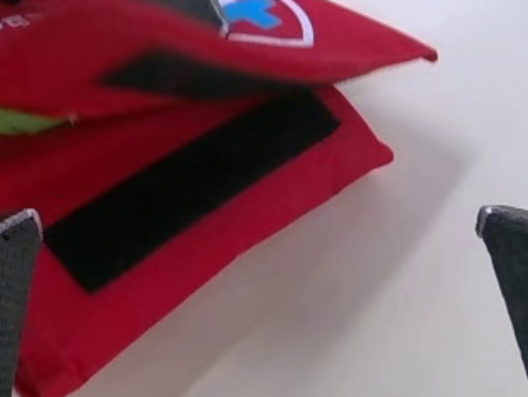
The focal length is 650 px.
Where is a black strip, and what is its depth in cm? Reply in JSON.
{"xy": [105, 237], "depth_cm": 19.8}
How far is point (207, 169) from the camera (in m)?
0.221
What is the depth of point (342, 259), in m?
0.236
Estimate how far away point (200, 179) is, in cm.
21.8
